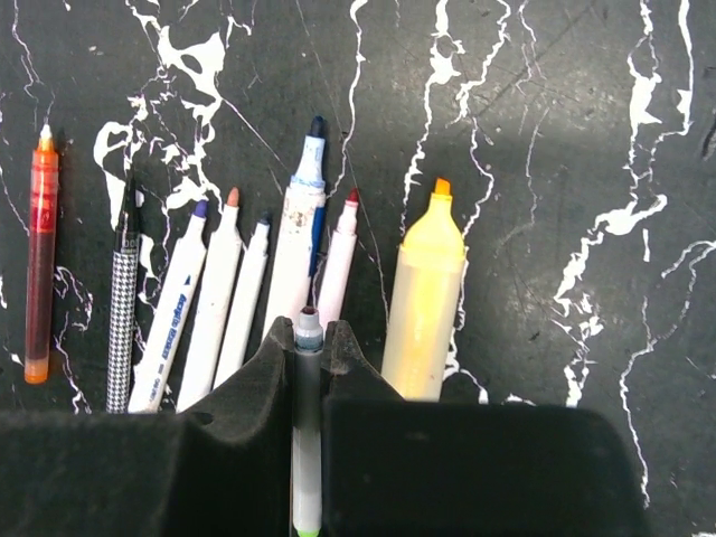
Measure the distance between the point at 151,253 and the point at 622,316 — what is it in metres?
0.188

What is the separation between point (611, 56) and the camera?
159mm

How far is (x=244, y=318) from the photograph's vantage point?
7.78 inches

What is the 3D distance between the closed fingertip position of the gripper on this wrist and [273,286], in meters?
0.048

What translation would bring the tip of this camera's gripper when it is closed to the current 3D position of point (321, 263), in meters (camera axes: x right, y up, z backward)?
(-0.001, 0.021, -0.043)

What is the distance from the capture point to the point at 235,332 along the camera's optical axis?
0.199 m

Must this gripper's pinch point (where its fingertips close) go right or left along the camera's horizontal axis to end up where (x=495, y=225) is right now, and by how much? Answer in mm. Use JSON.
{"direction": "right", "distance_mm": 63}

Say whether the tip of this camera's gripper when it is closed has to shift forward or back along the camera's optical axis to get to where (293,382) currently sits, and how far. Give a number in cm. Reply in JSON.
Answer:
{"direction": "back", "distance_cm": 4.2}

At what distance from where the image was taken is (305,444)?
0.109 m

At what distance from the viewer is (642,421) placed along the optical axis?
186mm

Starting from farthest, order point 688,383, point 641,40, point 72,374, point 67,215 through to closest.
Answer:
point 72,374 → point 67,215 → point 688,383 → point 641,40

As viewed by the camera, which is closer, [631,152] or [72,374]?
[631,152]

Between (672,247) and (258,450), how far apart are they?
0.547 feet

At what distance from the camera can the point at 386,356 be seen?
7.42 inches

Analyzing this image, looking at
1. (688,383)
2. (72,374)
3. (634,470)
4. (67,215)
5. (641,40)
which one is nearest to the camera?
(634,470)

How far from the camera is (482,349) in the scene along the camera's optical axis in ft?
0.624

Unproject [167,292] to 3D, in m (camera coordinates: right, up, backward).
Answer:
(-0.080, -0.010, -0.199)

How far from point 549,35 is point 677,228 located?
0.078m

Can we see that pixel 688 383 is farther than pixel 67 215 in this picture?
No

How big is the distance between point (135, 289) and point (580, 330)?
0.184 meters

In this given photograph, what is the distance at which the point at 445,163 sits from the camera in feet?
0.576

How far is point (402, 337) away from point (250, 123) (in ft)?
0.326

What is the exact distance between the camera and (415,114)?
0.173 meters

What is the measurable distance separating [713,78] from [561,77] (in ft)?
0.148

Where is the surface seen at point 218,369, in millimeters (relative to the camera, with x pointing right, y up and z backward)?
(-60, -44, -206)

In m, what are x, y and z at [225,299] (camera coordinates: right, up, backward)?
(-0.055, -0.013, -0.198)
